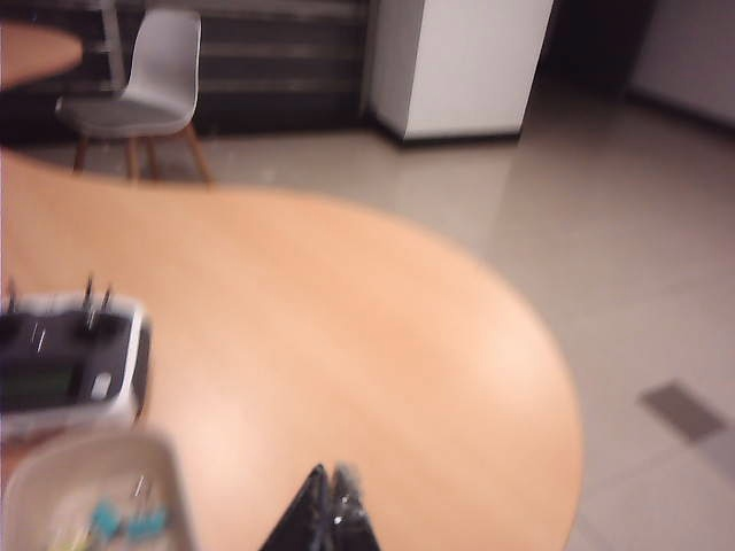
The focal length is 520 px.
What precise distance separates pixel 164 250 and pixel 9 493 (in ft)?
1.287

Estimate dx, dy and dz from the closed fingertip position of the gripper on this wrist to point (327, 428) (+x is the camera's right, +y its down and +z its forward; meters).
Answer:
(-0.034, 0.106, 0.386)

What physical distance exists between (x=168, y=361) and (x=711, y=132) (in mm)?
4616

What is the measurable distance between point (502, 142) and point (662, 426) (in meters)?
2.287

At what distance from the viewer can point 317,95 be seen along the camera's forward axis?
334.7 cm

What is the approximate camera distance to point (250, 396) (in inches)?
19.85

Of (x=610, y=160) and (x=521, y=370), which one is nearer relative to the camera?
(x=521, y=370)

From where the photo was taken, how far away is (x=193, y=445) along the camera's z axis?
453 millimetres

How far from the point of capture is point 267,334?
1.904ft

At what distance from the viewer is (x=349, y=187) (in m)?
2.597

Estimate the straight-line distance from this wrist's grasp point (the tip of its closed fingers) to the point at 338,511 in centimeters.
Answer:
1.4

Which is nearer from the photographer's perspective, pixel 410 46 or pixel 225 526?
pixel 225 526

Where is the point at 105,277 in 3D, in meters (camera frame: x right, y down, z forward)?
(-0.326, 0.004, 0.636)

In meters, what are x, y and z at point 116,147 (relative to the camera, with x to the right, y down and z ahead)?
(-1.303, -0.640, 2.656)

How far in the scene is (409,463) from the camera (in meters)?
0.460

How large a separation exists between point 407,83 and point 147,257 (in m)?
2.702

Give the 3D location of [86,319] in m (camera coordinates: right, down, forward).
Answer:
(-0.267, 0.043, 0.488)

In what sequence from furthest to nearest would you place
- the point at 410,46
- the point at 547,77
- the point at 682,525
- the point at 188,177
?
the point at 547,77 > the point at 410,46 > the point at 188,177 > the point at 682,525

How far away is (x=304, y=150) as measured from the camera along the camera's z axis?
9.626 feet

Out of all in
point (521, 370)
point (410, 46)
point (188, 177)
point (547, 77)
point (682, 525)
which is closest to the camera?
point (521, 370)

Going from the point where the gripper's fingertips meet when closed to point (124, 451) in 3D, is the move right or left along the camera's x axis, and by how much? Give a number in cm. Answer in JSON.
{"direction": "left", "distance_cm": 18.8}

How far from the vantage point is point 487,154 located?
317.3cm

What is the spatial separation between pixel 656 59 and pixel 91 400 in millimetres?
5009

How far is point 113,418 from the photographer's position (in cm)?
44.8

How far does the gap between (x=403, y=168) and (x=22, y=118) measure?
1.948 metres

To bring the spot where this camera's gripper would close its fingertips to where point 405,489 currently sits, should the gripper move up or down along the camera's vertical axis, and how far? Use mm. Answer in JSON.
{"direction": "down", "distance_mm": 144}

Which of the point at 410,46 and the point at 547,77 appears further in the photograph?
the point at 547,77
